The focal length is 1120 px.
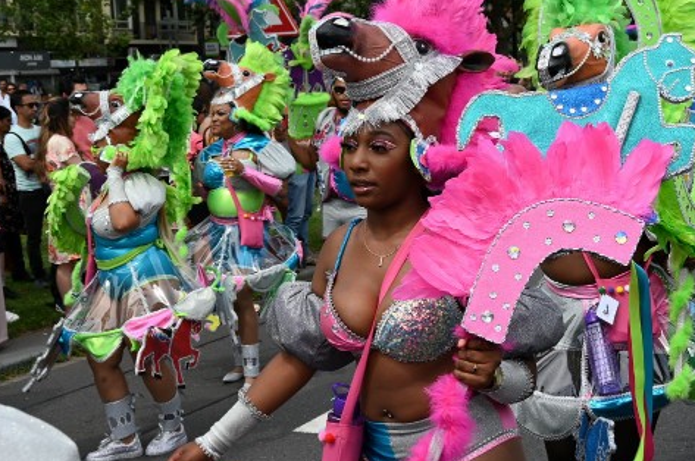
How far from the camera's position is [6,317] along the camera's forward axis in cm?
922

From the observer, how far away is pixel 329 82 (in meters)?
8.84

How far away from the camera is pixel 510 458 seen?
273cm

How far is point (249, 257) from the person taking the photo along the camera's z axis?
746 cm

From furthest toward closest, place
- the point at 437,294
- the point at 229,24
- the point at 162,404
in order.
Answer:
1. the point at 229,24
2. the point at 162,404
3. the point at 437,294

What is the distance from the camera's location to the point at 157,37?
218 ft

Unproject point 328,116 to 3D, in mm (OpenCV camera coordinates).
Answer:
(-155, -930, 9102)

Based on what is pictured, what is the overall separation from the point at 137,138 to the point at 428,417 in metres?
3.78

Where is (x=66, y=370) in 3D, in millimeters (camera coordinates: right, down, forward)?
(-2119, 1059, 8446)

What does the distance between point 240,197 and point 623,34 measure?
11.1 feet

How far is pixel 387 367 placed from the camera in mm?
2787

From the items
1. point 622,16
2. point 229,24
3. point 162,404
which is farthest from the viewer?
point 229,24

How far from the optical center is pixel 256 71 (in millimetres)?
7903

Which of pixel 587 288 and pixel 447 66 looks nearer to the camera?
pixel 447 66

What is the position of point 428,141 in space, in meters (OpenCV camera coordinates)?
(0.21, -0.23, 2.94)

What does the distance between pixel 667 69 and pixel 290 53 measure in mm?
5566

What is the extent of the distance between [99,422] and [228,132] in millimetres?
2105

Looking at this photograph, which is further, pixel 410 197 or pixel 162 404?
pixel 162 404

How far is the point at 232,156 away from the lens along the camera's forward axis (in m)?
7.37

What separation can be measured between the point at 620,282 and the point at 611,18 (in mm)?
1342

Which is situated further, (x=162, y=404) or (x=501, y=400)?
(x=162, y=404)

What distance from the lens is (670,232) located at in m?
3.90

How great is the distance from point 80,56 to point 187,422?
117 feet
